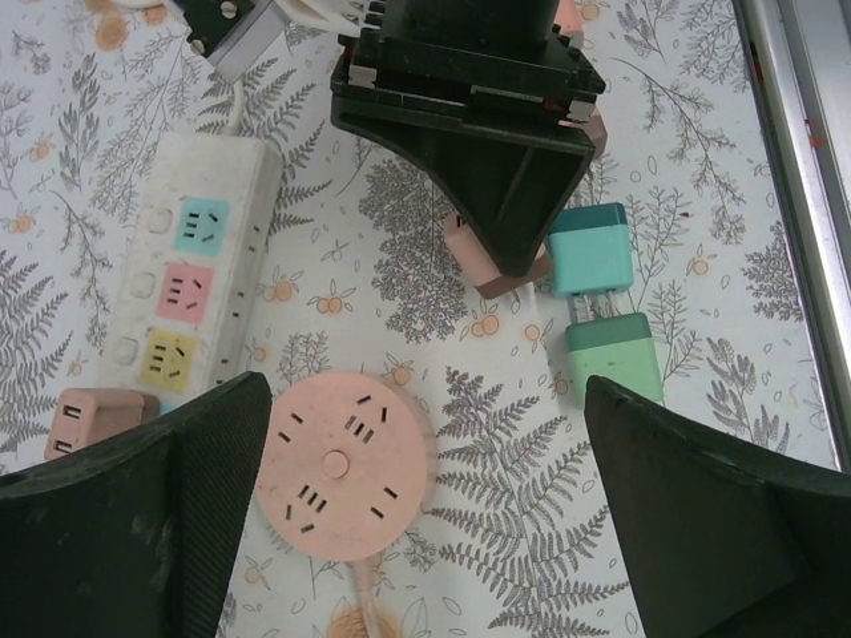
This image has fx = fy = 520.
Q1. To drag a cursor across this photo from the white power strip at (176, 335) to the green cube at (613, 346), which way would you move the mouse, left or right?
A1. right

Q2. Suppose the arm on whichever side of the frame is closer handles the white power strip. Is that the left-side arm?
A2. yes

